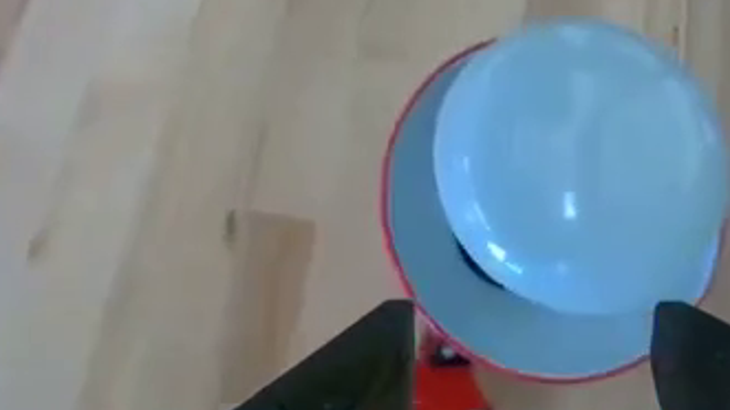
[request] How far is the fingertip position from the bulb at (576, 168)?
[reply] 0.110 m.
